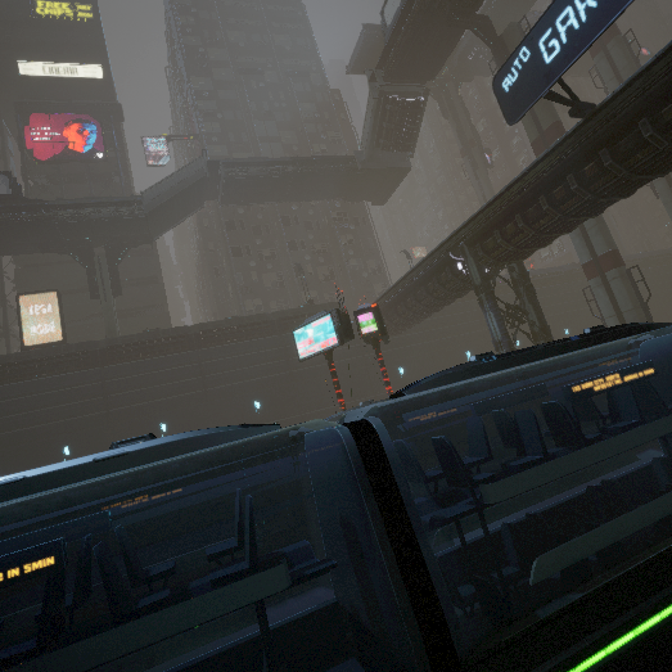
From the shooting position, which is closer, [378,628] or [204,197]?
[378,628]

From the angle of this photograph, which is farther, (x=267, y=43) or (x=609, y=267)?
(x=267, y=43)

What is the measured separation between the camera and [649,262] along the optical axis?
46.8m

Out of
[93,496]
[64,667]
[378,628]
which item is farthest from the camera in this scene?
[93,496]

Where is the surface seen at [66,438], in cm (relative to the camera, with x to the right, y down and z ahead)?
(-1629, 619, 2446)

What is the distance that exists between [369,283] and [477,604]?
39.7m

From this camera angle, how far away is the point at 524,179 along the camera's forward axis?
16669 millimetres

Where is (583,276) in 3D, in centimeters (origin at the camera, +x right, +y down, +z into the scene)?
(2547, -610, 4290)

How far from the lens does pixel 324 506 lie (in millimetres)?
6273

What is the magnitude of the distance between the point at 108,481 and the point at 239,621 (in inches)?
246

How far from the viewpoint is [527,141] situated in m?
62.6

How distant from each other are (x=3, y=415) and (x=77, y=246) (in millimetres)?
13650

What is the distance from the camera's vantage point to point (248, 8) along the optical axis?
53.0 metres

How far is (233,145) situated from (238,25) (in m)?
18.7

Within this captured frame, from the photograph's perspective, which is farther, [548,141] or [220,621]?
[548,141]

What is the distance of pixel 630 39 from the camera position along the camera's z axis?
53751 mm

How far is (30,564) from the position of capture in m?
3.57

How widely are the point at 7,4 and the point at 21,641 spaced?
6205 cm

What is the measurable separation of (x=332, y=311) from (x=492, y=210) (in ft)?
28.9

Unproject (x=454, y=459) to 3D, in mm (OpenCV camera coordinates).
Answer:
(1583, 1655, 5581)

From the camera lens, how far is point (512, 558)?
6995mm

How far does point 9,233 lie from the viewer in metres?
28.3

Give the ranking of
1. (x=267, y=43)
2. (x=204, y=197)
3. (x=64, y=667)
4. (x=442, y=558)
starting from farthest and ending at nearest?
(x=267, y=43)
(x=204, y=197)
(x=442, y=558)
(x=64, y=667)
